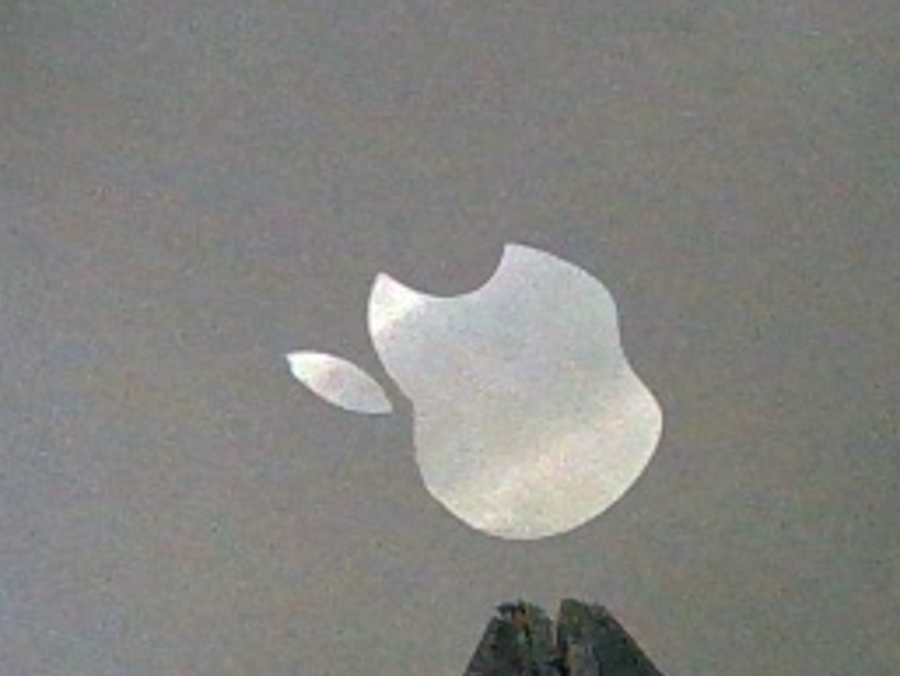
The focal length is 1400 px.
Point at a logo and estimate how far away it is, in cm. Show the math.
Pixel: (534, 415)
Edge pixels: (483, 290), (572, 526)
Size in the image = sqrt((572 - 483)^2 + (526 - 290)^2) = 252 px
Real size: about 3.1 cm
Depth = focal length * real size / size in the image = 1400 * 3.1 / 252 = 17.2 cm
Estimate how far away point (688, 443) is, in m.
0.171
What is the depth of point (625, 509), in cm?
16.5
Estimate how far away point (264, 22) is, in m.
0.182
